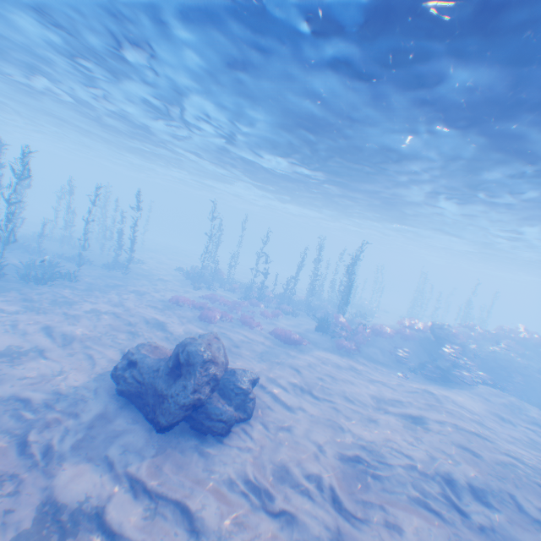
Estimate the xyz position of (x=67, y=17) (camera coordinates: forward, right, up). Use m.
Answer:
(10.41, -7.82, 9.74)

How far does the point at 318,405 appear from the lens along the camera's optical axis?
1186cm

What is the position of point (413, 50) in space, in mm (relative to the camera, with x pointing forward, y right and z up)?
(7633, 4043, 6214)

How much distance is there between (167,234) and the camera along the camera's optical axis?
77062mm

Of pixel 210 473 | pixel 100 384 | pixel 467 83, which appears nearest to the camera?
pixel 210 473

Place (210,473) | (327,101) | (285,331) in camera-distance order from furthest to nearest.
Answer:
(285,331), (327,101), (210,473)

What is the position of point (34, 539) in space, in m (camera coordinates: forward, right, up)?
(5.09, -4.44, -5.06)

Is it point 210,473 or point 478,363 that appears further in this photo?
point 478,363

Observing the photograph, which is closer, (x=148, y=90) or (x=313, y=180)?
(x=148, y=90)

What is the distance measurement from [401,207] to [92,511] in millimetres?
28570

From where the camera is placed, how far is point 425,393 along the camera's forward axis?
47.2 feet

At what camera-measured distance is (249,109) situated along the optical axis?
46.1ft

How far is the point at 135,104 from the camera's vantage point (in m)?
17.7

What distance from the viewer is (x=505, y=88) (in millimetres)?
8109

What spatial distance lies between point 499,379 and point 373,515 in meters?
20.0

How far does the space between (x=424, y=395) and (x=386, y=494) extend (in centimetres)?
802

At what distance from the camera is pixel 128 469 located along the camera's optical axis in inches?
271

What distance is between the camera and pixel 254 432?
931cm

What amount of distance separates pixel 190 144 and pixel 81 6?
14.4 meters

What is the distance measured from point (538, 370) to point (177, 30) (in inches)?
1203

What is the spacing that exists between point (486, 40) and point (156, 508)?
1374 centimetres

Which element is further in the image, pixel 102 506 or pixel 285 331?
pixel 285 331

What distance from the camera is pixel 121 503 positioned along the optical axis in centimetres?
608
